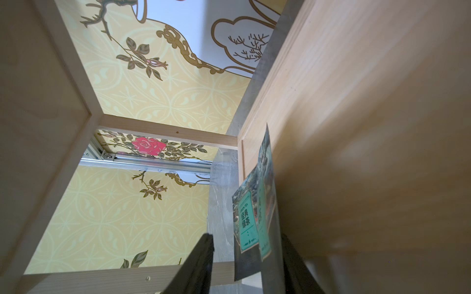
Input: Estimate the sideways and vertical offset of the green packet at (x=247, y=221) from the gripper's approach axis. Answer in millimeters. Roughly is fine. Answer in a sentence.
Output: To line the gripper up with the green packet at (x=247, y=221) in its own frame, it should move 6 millimeters to the right and 50 millimeters down.
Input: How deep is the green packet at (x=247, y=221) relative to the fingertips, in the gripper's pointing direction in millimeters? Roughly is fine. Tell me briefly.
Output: Estimated 57 millimeters.
